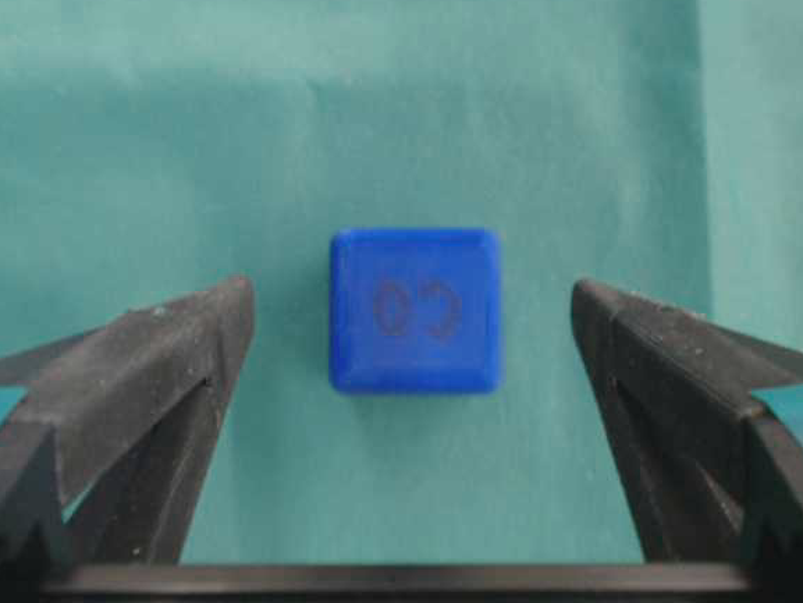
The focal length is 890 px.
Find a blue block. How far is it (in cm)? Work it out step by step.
Location: (415, 320)
Edges: (330, 310), (498, 310)
Apparent span = 498 − 330 = 168 px
Physical span ≈ 4.1 cm
Depth = focal length × physical span ÷ apparent span = 890 × 4.1 ÷ 168 = 21.7 cm
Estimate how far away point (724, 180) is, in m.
0.262
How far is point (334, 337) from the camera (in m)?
0.218
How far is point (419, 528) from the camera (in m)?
0.247
